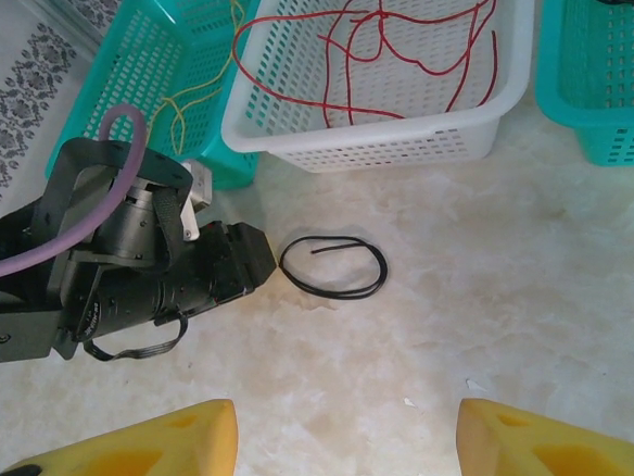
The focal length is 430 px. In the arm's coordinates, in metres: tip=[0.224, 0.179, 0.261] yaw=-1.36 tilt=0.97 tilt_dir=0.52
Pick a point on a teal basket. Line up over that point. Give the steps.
Teal basket: pixel (598, 88)
Going straight down, the gripper lands at: (493, 450)
Error right in the image ≈ 0.133 m
Error up in the image ≈ 0.282 m
Image right, in the arm's axes = (cos(yaw), sin(yaw)) = (cos(-1.36), sin(-1.36)) = (0.209, -0.978)
Image up, in the arm's axes = (-sin(yaw), cos(yaw)) = (0.978, 0.209)
Move = error right × image right + error up × image up = 0.133 × (0.209, -0.978) + 0.282 × (0.978, 0.209) = (0.304, -0.071) m
Target = tip + move = (0.224, 0.179) + (0.304, -0.071) = (0.528, 0.108) m
Length of the move = √(0.304² + (-0.071)²) = 0.312 m
Lined up before the move (within 0.02 m)? 0.312 ≥ 0.02, so no
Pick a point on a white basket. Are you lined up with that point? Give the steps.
White basket: pixel (284, 52)
Going straight down, the gripper lands at: (493, 450)
Error right in the image ≈ -0.145 m
Error up in the image ≈ 0.390 m
Image right, in the arm's axes = (cos(yaw), sin(yaw)) = (cos(-1.36), sin(-1.36)) = (0.209, -0.978)
Image up, in the arm's axes = (-sin(yaw), cos(yaw)) = (0.978, 0.209)
Move = error right × image right + error up × image up = -0.145 × (0.209, -0.978) + 0.390 × (0.978, 0.209) = (0.351, 0.223) m
Target = tip + move = (0.224, 0.179) + (0.351, 0.223) = (0.575, 0.402) m
Length of the move = √(0.351² + 0.223²) = 0.416 m
Lined up (within 0.02 m)? 0.416 ≥ 0.02, so no
